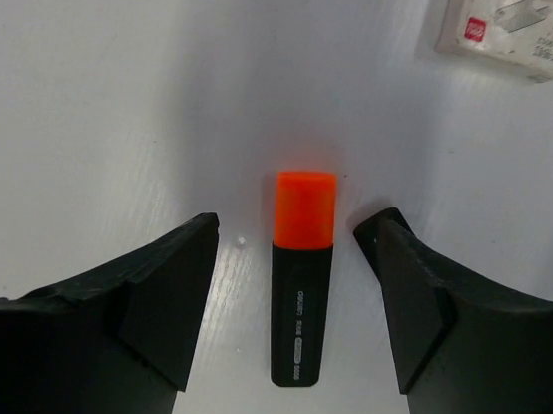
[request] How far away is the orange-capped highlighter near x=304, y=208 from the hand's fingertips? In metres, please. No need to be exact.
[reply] I'd put it at 0.02 m.
